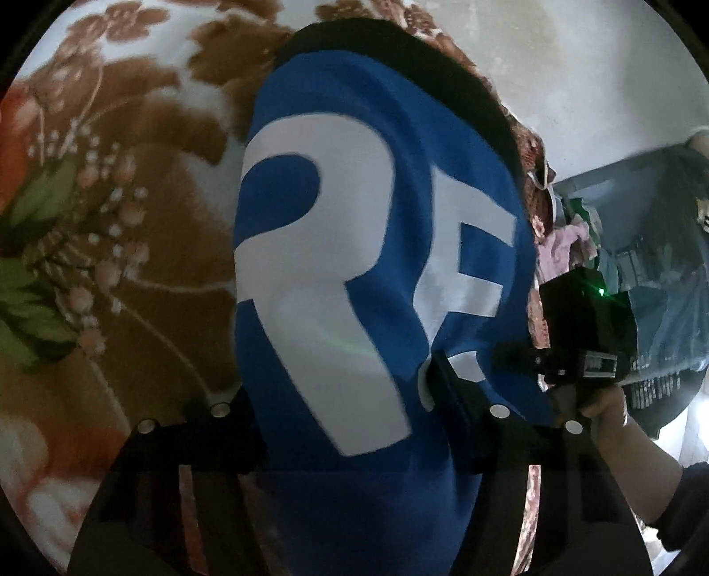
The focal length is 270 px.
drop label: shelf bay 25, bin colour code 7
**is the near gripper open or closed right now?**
open

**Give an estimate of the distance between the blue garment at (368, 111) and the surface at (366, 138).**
0.6 inches

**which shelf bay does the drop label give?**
bay 25

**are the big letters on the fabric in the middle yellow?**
No, the big letters are white.

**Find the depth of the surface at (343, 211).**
3.3 inches

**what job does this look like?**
handling or folding clothes

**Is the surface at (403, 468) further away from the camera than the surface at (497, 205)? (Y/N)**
N

